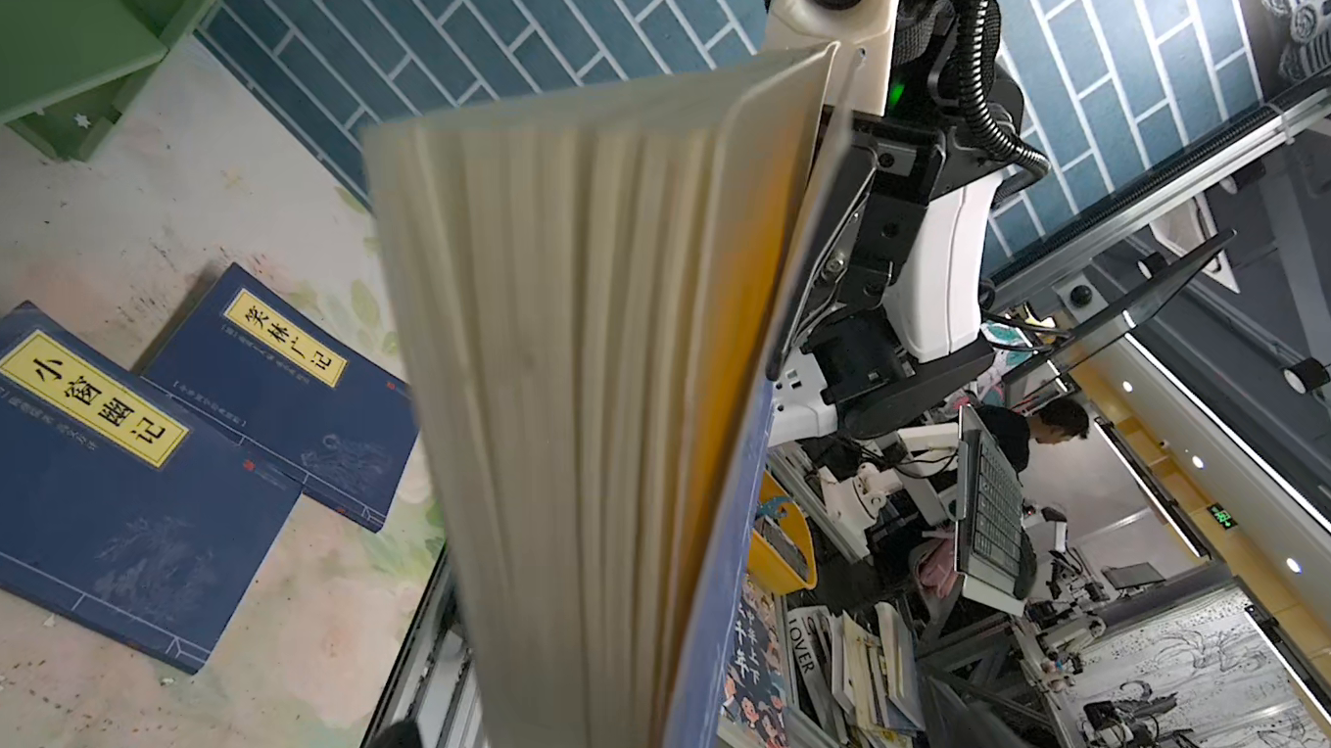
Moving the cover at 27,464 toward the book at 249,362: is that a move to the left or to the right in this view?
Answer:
right
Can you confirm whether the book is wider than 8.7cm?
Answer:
yes
